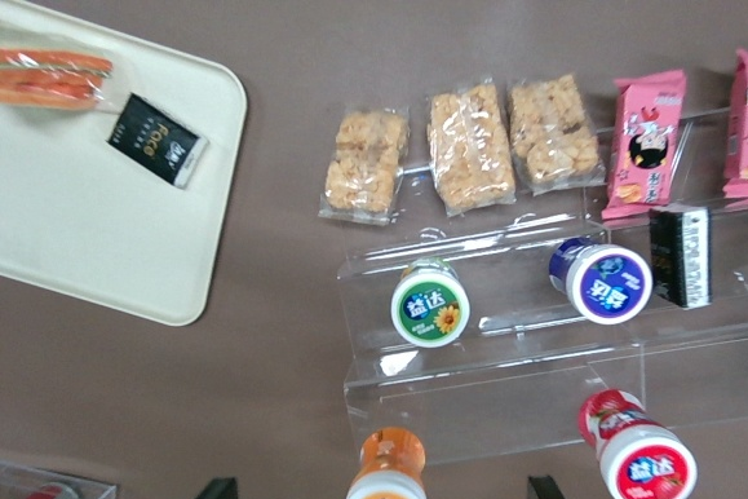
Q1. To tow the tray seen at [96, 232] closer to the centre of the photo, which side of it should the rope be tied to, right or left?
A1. Right.

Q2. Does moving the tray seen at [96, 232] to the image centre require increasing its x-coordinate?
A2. Yes.

